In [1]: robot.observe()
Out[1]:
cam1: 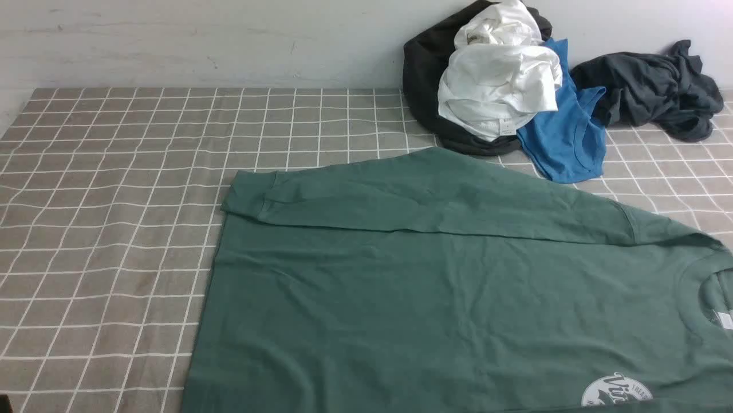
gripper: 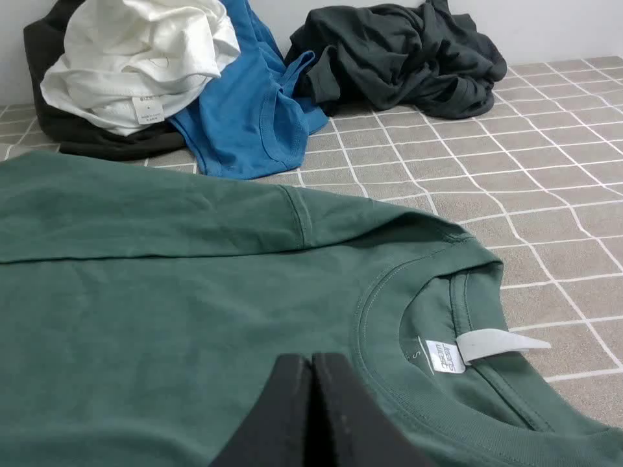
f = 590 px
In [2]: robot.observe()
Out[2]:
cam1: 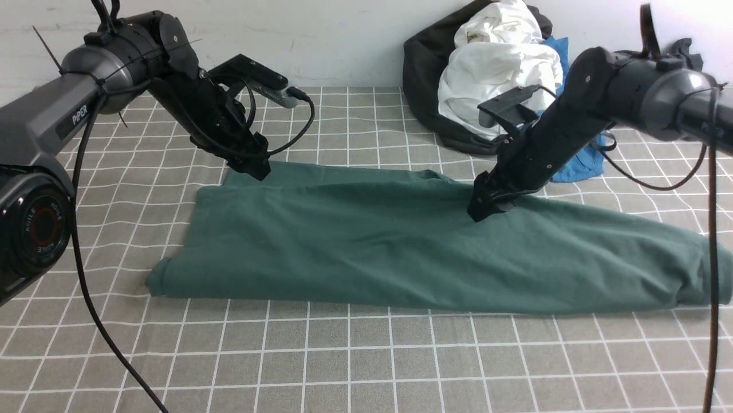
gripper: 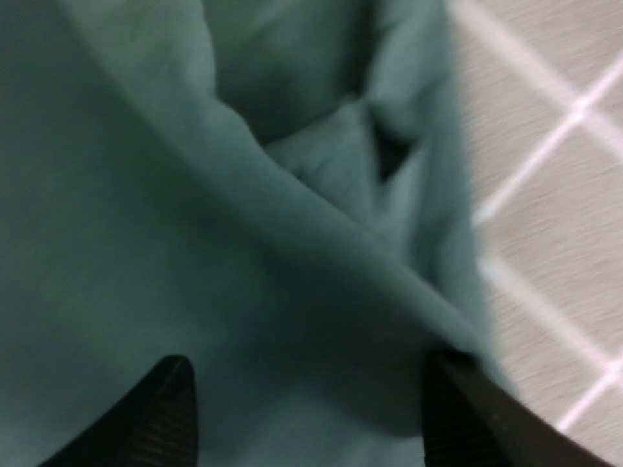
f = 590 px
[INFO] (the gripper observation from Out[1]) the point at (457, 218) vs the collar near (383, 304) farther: the point at (457, 218)
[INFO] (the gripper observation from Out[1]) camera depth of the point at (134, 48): 22.9 inches
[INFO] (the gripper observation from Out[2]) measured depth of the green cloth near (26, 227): 5.5 inches
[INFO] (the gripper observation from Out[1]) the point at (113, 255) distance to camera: 17.2 inches
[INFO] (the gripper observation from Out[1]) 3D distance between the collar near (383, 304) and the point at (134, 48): 14.9 inches
